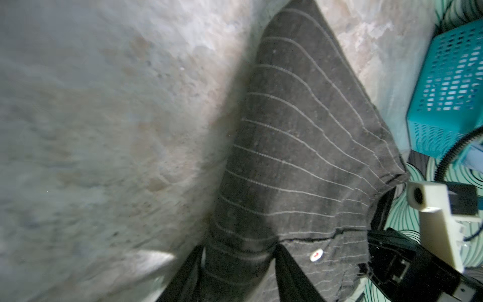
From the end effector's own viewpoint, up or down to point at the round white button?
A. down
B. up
A. down
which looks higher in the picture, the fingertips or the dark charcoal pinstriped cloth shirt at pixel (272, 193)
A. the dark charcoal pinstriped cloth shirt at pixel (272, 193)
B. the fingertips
A. the dark charcoal pinstriped cloth shirt at pixel (272, 193)
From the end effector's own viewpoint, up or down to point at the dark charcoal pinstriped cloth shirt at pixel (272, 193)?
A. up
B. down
A. up
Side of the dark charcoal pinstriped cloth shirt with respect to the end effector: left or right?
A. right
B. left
A. right
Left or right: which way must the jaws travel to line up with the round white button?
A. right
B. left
A. right
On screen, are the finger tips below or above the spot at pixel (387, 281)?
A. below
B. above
B. above
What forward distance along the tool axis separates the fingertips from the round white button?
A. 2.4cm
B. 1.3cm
A. 2.4cm
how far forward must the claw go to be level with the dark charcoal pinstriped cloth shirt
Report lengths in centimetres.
0.9cm.
